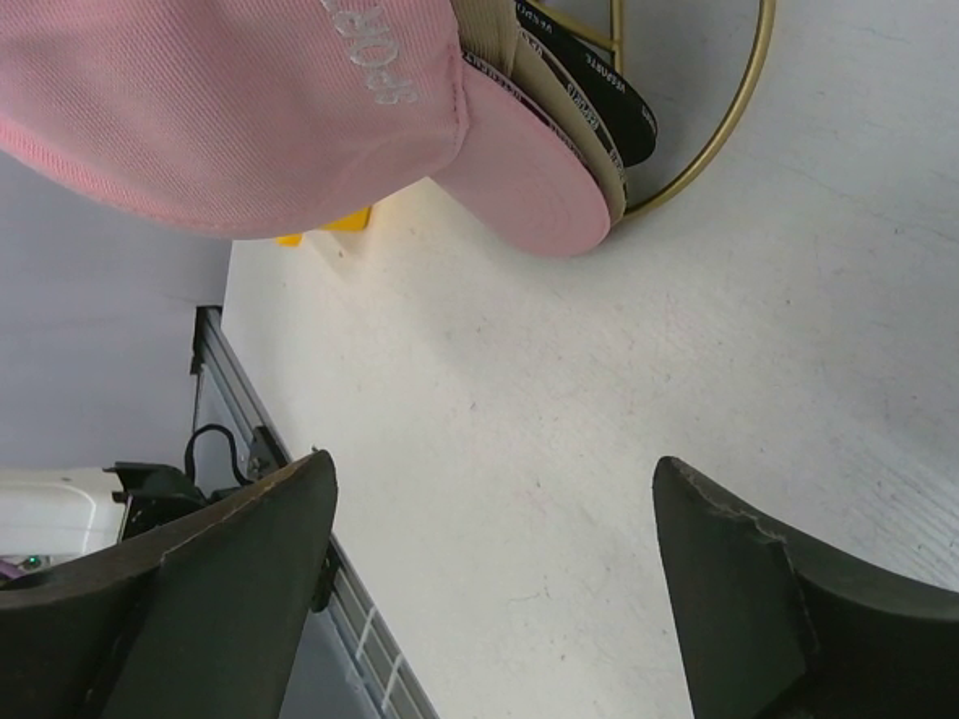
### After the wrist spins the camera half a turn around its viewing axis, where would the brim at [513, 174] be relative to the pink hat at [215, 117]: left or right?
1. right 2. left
2. left

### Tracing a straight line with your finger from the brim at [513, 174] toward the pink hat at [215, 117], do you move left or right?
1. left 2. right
1. left

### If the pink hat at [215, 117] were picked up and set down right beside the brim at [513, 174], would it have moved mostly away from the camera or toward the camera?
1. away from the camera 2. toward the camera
1. away from the camera

